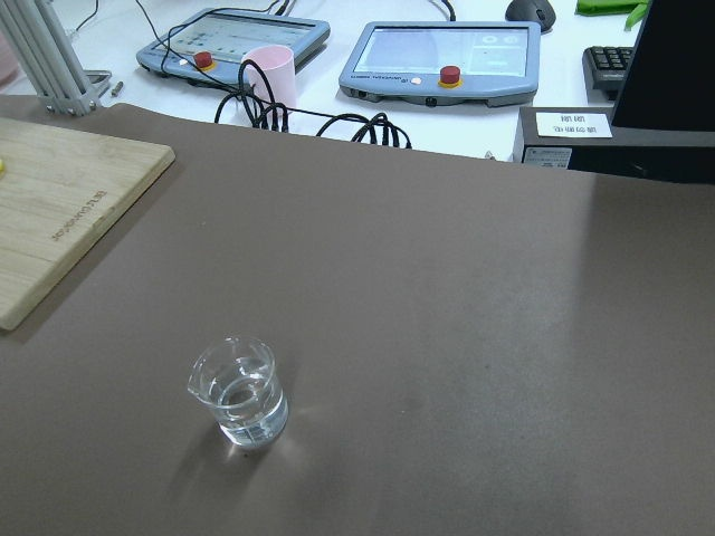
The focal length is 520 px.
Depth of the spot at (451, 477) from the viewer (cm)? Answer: 31.3
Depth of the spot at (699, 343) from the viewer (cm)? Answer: 35.8
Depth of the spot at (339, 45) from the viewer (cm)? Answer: 92.7
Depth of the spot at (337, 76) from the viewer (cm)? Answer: 85.2
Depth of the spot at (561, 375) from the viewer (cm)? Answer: 35.2
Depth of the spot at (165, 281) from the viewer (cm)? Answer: 44.0
